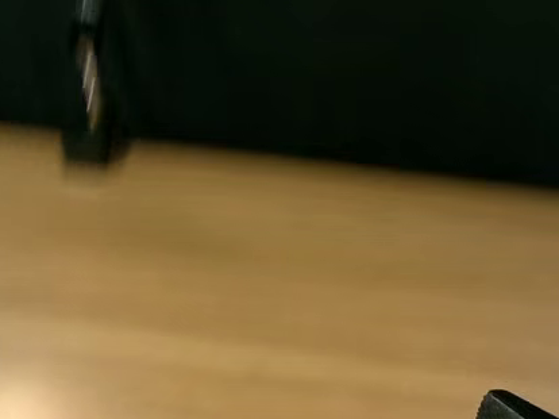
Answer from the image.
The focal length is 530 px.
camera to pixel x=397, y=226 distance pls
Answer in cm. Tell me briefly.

Pixel x=397, y=226 sits 50.3 centimeters from the camera.

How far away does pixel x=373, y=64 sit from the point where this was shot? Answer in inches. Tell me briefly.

Measured from the camera, pixel x=373, y=64 is 23.2 inches away.

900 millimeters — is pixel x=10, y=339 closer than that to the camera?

yes

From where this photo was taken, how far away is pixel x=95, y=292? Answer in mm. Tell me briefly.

In this image, the depth of pixel x=95, y=292 is roughly 411 millimeters.

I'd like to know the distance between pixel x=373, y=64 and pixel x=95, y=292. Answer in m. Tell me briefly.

Going straight from pixel x=373, y=64 to pixel x=95, y=292 covers 0.381 meters.

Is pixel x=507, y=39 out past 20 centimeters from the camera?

yes

